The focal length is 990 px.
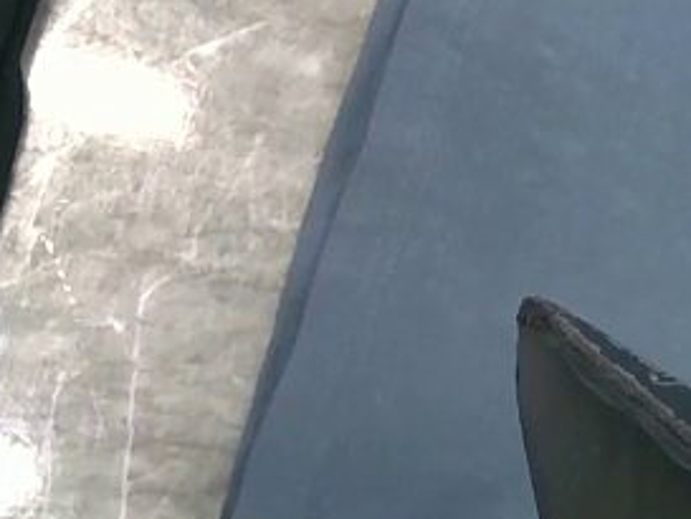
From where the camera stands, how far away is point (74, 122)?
289mm

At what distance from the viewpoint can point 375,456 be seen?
0.311 m

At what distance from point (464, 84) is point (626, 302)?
87 mm

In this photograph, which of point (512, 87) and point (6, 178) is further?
point (512, 87)

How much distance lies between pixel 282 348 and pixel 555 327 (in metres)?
0.179

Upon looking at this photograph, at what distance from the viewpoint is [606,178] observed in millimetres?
320

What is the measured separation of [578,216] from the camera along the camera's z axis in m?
0.319

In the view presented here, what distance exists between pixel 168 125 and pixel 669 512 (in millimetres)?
228

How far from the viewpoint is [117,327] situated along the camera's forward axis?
29.5 cm

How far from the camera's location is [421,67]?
0.307 m

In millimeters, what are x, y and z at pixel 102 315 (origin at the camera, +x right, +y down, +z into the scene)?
(-73, 16, 294)

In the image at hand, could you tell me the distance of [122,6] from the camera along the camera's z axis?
29.0 centimetres

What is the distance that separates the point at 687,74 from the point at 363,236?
11.9cm

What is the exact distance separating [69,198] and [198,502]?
3.91 inches

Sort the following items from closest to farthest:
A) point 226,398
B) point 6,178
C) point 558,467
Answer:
1. point 558,467
2. point 6,178
3. point 226,398

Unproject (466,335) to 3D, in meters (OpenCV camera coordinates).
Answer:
(0.038, 0.023, 0.314)

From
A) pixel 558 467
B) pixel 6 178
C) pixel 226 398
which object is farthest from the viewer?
pixel 226 398

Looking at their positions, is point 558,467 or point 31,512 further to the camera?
point 31,512

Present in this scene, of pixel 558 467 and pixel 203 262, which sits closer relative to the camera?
pixel 558 467

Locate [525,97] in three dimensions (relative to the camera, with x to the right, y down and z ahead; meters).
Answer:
(0.056, -0.051, 0.313)

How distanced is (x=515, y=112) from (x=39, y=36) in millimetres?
148

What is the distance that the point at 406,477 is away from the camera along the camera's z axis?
31.3 cm

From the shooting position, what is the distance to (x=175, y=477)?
301mm
